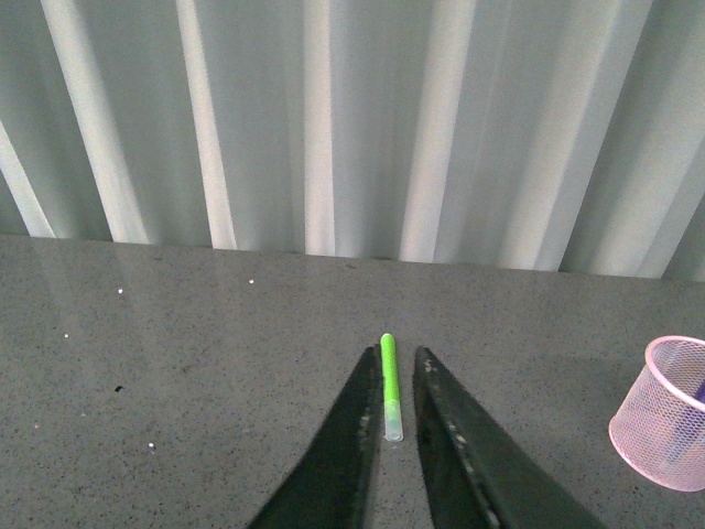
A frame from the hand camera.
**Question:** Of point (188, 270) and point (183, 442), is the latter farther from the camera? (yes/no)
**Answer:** no

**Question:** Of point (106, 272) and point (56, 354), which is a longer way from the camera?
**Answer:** point (106, 272)

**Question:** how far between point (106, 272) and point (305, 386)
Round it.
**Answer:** about 14 in

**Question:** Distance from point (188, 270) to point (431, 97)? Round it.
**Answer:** about 16 in

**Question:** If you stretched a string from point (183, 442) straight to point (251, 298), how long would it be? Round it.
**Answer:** about 9 in

